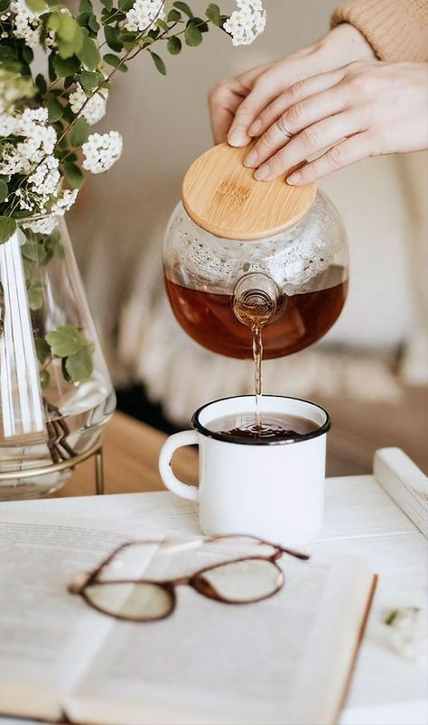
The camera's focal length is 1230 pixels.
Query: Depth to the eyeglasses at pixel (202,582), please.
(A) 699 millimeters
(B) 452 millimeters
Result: (A)
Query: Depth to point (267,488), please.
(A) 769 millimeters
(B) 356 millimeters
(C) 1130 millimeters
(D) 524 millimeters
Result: (A)
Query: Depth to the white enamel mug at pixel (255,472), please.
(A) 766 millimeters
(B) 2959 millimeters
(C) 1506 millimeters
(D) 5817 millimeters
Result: (A)
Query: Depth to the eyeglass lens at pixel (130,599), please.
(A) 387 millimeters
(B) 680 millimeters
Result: (B)
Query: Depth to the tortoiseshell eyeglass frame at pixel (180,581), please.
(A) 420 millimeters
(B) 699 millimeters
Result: (B)
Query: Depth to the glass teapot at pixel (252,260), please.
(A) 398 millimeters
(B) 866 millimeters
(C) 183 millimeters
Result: (B)
